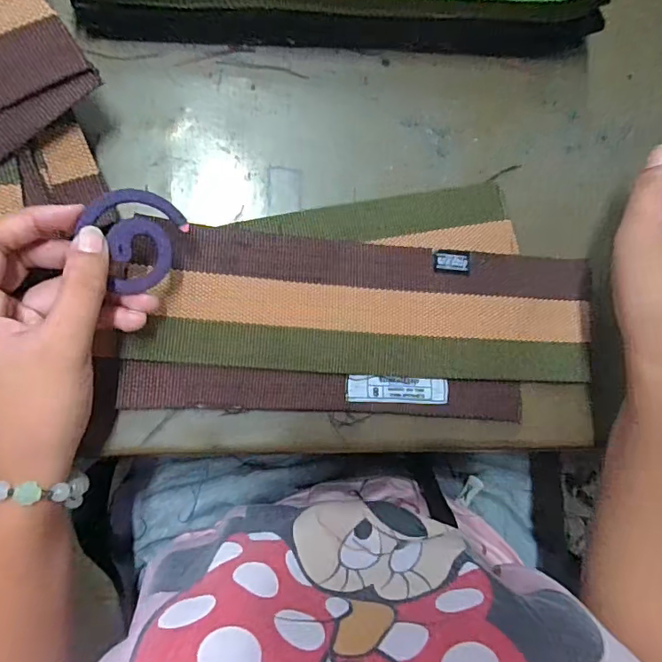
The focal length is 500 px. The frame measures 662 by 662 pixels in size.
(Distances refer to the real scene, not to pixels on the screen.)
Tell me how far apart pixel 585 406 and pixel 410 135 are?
0.206m

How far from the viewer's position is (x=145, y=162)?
28.7cm

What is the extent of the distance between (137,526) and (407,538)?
0.713 ft

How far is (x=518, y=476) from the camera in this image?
0.470 meters

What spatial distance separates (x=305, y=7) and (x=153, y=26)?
0.089m

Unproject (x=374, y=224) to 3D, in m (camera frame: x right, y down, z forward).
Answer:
(0.027, -0.065, 0.307)

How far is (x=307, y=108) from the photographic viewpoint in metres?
0.307

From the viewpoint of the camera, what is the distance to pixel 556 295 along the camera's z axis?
12.47 inches

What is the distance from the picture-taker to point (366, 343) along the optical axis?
0.294m

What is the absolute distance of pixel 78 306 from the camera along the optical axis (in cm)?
21.9

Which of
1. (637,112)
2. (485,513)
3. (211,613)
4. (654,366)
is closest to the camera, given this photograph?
(211,613)

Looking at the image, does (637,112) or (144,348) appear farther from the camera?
(637,112)

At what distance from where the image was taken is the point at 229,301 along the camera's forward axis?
0.286 m

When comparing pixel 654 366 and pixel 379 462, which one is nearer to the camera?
pixel 654 366

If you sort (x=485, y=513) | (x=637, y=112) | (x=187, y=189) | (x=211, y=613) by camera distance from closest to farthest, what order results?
(x=211, y=613)
(x=187, y=189)
(x=637, y=112)
(x=485, y=513)

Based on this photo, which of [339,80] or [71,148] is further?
[339,80]

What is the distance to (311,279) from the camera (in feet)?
0.966

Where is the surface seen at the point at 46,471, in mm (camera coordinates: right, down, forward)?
(-128, 63, 227)

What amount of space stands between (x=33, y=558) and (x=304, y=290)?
18.9 cm

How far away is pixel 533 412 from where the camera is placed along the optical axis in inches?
12.36

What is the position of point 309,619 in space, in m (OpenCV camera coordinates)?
(-0.009, 0.124, 0.216)

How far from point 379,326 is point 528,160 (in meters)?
0.151

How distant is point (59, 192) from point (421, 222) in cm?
20.4
